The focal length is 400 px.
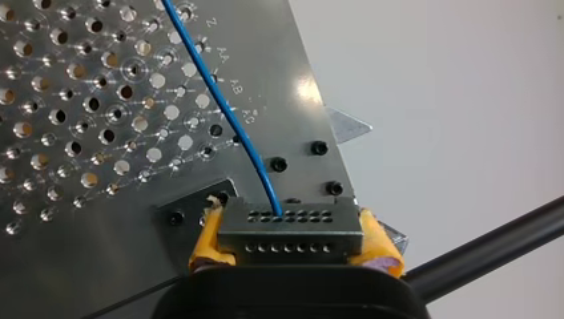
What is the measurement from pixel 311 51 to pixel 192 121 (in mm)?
95

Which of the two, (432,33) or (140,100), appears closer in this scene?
(140,100)

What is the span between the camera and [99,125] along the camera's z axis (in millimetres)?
234

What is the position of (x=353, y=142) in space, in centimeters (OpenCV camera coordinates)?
(5.2, -2.1, 29.9)

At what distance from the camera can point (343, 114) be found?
0.278m

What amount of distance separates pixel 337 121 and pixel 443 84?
90 mm

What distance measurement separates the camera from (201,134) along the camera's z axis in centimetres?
24.8

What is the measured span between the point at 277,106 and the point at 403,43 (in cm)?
10.8

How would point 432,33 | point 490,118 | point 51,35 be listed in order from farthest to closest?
point 490,118, point 432,33, point 51,35

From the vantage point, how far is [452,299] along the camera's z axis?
0.336m

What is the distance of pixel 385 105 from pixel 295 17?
0.294 feet

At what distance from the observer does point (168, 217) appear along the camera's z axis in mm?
248

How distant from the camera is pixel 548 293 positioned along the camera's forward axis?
1.155 feet

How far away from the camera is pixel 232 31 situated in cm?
24.3

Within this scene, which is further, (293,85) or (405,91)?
(405,91)

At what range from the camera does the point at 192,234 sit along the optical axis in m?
0.251

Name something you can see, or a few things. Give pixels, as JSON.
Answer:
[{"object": "blue cable", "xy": [220, 100]}, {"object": "small grey connector", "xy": [293, 225]}]

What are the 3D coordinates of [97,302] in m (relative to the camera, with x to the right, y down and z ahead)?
(-0.115, 0.082, 0.249)
